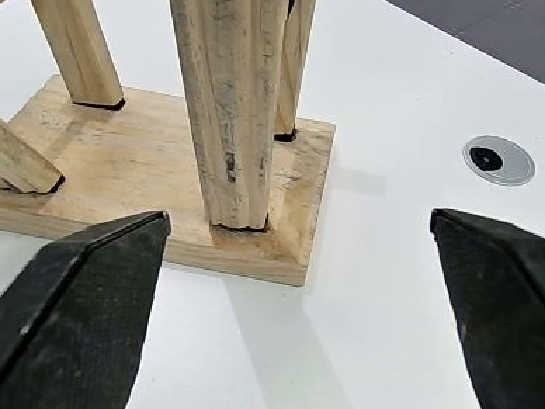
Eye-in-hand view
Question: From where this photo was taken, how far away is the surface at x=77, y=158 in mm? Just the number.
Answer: 309

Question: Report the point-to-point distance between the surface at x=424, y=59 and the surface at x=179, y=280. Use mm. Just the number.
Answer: 341

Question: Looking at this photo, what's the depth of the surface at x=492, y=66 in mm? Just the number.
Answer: 433

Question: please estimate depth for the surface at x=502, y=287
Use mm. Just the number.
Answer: 68

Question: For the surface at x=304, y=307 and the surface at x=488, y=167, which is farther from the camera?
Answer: surface at x=488, y=167

